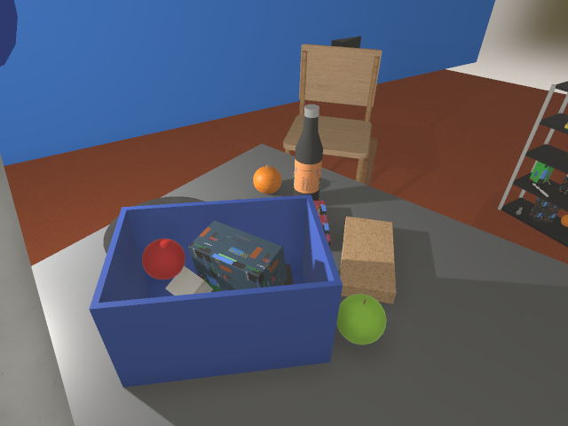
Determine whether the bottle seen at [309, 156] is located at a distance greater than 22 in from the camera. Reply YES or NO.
YES

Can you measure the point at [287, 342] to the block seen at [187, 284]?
about 6.7 in

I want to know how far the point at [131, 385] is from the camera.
about 21.5 in

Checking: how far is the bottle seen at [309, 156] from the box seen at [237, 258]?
about 14.1 in

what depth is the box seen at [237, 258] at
about 20.9 in

